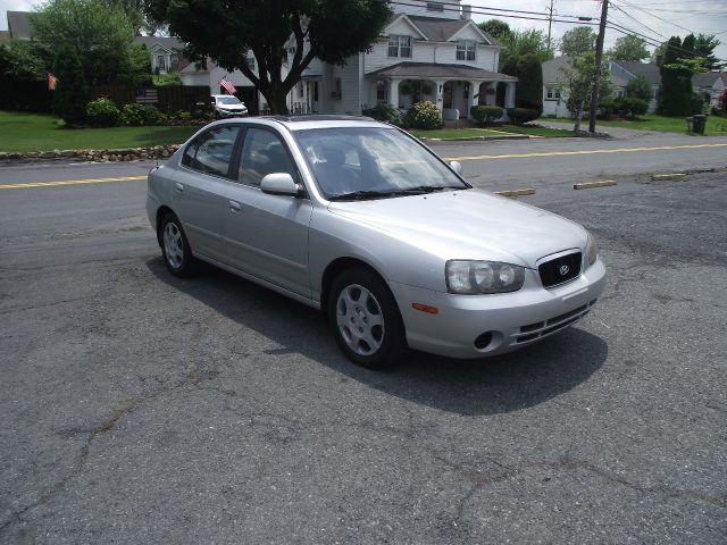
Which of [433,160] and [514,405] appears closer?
[514,405]

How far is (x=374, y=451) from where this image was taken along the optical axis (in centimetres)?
339

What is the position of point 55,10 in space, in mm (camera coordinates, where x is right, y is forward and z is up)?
(-18433, 38406, 15650)

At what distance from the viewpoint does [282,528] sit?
2791 mm

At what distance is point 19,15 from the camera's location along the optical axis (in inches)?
2731

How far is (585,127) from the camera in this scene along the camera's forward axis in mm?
42500

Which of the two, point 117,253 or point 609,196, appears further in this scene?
point 609,196

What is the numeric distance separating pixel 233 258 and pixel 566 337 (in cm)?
282

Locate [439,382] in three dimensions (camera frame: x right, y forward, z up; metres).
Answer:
(0.49, 4.20, -0.72)

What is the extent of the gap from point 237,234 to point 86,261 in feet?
8.80

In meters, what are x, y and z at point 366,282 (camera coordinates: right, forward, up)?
(0.02, 4.25, -0.06)

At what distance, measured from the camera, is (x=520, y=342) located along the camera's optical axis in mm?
4012

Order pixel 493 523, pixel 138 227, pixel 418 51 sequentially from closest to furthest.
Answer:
pixel 493 523 → pixel 138 227 → pixel 418 51

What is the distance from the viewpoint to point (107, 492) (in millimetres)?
3059

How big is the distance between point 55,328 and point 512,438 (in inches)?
146

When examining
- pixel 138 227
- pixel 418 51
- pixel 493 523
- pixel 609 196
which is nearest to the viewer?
pixel 493 523

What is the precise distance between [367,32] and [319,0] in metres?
3.19

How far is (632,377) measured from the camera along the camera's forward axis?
4.28m

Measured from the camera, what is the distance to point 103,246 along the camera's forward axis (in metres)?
7.85

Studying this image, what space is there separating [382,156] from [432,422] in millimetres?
2491

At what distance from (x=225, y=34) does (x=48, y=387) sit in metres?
24.8

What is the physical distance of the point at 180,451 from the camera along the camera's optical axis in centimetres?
340

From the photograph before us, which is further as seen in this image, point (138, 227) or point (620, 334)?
point (138, 227)
